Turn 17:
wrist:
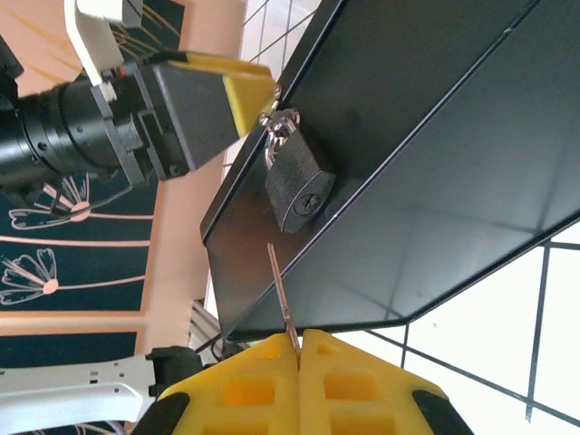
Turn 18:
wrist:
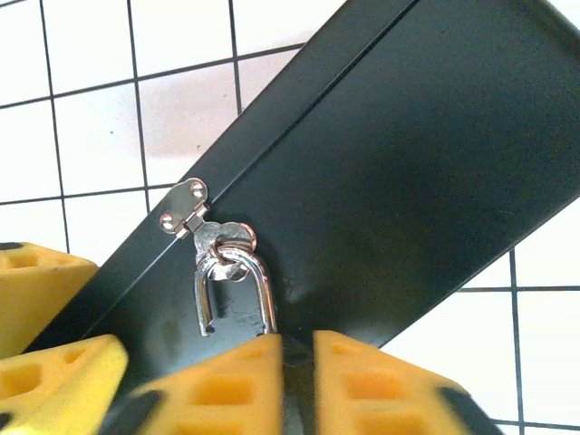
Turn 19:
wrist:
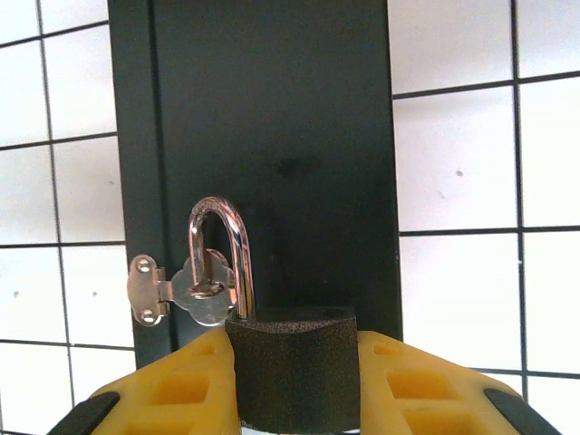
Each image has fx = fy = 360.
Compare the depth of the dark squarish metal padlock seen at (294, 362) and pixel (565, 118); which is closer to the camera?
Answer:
the dark squarish metal padlock seen at (294, 362)
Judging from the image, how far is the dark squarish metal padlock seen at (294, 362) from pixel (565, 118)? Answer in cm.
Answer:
25.7 cm
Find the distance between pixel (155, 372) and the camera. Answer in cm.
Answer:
7.1 cm
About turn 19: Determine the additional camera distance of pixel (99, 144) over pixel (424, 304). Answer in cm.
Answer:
6.8 cm
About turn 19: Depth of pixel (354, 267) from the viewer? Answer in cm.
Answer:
11.2 cm
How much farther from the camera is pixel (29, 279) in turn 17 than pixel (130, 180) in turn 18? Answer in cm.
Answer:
30.8 cm
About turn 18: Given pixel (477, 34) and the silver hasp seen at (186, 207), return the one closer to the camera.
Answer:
pixel (477, 34)
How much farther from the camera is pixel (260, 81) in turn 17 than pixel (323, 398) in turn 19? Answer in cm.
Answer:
12.5 cm
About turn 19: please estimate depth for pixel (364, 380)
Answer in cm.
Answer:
6.7 cm
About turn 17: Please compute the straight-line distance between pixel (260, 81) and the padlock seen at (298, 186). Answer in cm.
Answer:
9.9 cm
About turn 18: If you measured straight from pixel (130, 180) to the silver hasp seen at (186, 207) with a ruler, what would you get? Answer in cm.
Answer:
24.5 cm
